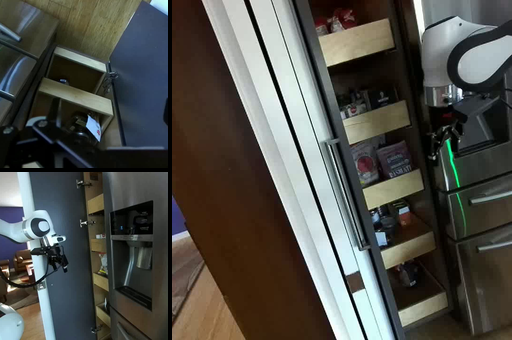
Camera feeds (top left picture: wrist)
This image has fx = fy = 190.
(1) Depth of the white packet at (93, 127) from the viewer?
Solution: About 80.4 cm.
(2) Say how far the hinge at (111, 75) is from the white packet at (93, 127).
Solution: About 29.8 cm.
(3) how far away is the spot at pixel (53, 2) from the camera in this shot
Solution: About 117.1 cm.
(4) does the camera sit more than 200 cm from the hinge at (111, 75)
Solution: No.
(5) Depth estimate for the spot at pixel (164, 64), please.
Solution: About 60.1 cm.
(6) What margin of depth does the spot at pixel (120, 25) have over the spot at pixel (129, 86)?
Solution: About 44.2 cm.
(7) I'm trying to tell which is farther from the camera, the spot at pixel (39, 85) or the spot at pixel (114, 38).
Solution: The spot at pixel (114, 38).
